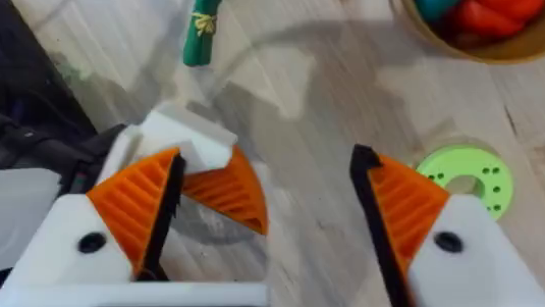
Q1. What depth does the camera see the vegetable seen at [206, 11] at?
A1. about 33.8 centimetres

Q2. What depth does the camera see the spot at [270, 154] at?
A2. about 39.2 centimetres

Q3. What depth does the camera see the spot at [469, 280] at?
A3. about 10.7 centimetres

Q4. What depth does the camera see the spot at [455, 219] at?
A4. about 12.8 centimetres

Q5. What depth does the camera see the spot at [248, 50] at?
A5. about 36.2 centimetres

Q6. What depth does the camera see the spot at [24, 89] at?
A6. about 34.0 centimetres

